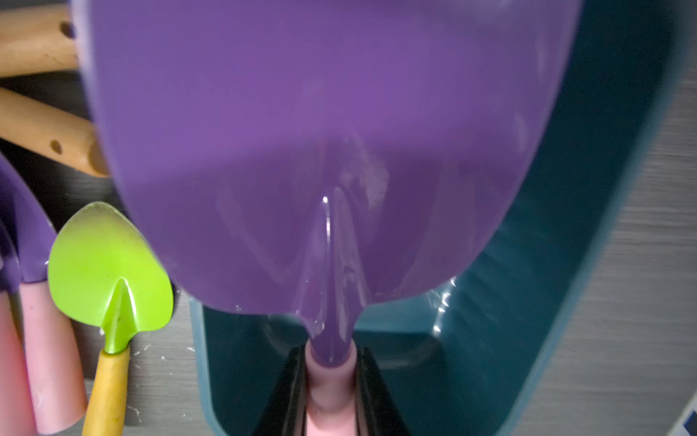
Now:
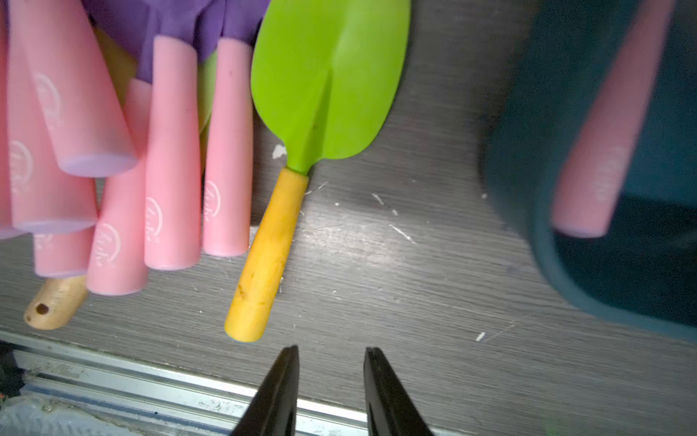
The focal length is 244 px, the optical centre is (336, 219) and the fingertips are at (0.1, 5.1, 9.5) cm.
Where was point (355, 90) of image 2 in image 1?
[145, 291]
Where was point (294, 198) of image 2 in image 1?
[115, 372]
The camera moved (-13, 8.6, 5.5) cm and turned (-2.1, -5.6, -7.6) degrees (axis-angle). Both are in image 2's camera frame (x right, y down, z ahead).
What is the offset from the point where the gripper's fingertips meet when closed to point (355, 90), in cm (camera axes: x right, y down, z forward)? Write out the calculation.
Same point in image 1: (145, 291)
Lens distortion: small
Without the rotation = (145, 291) rotated by (2.1, 5.6, 7.6) degrees = (176, 255)
Disparity in x = 176 - 355 = -179 px
Pixels from centre = 176 - 336 = -160 px
Depth = (focal length * move right - pixels from centre * move ahead) / disparity = (244 * (-13) - (-160) * 5.5) / (-179) = (-3172 - (-880)) / (-179) = -2292 / (-179) = 12.8 cm
Right of the camera ~ 1.0 cm
Down from the camera ~ -6.3 cm
Offset = (right, down, depth) - fingertips = (1.0, -6.3, 12.8) - (0.1, 5.1, 9.5) = (0.9, -11.4, 3.3) cm
Is that point where the fingertips would close? no
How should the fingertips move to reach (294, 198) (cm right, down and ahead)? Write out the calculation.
Same point in image 1: (115, 372)
Lens distortion: small
Without the rotation = (115, 372) rotated by (2.1, 5.6, 7.6) degrees = (143, 323)
Disparity in x = 143 - 294 = -151 px
Pixels from centre = 143 - 336 = -193 px
Depth = (focal length * move right - pixels from centre * move ahead) / disparity = (244 * (-13) - (-193) * 5.5) / (-151) = (-3172 - (-1061.5)) / (-151) = -2110.5 / (-151) = 14.0 cm
Right of the camera = (x - centre x) * depth / focal length = (294 - 336) * 14.0 / 244 = -2.4 cm
Down from the camera = (y - centre y) * depth / focal length = (198 - 219) * 14.0 / 244 = -1.2 cm
Offset = (right, down, depth) - fingertips = (-2.4, -1.2, 14.0) - (0.1, 5.1, 9.5) = (-2.5, -6.3, 4.5) cm
Is that point where the fingertips would close? no
